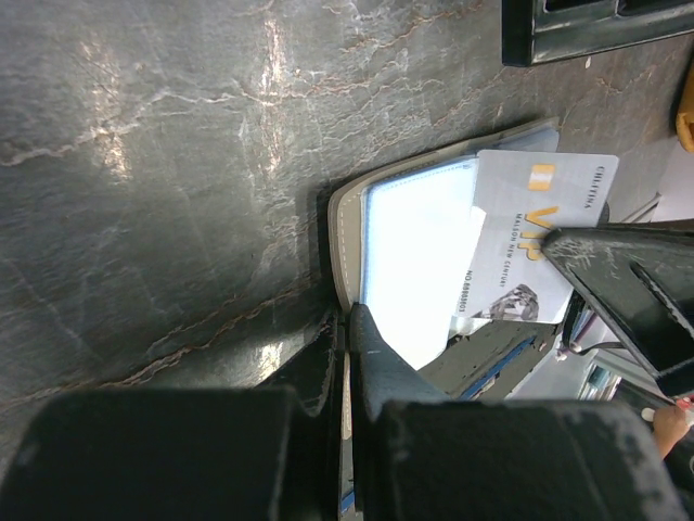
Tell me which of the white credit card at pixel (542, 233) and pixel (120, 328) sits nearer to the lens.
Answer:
pixel (120, 328)
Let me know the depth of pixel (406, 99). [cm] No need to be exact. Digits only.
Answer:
14
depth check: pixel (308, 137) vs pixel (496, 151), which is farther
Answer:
pixel (496, 151)
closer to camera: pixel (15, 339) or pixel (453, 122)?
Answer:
pixel (15, 339)
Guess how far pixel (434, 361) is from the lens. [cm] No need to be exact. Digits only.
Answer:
24
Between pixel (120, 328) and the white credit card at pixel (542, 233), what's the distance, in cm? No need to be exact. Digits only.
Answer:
16
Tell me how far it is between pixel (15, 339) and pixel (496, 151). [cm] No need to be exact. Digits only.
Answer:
16
